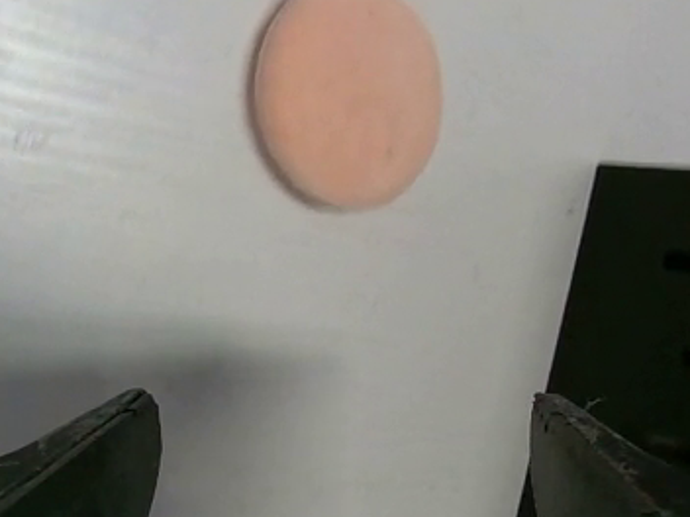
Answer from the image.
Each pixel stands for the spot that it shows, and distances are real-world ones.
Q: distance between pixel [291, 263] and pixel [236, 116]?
Approx. 42 millimeters
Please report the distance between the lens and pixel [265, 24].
Approx. 195 millimeters
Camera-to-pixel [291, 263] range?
Approx. 210 millimeters
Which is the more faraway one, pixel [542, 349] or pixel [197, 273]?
Pixel [542, 349]
